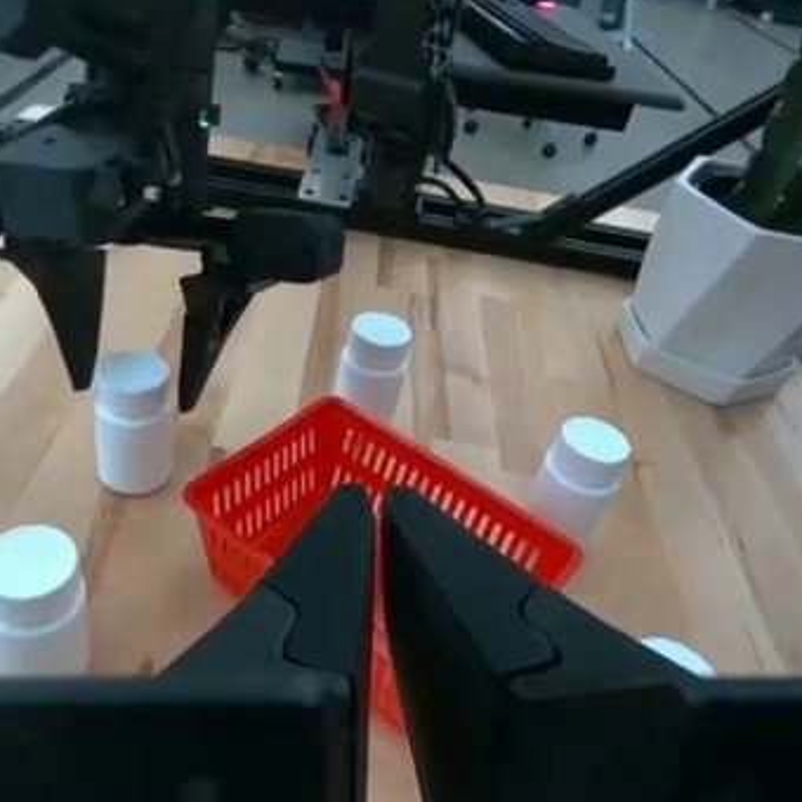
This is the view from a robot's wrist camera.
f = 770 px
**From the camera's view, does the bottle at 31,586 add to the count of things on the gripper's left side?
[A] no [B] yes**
[B]

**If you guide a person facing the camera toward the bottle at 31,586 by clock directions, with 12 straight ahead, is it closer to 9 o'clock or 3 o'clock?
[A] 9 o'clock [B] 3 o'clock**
[B]

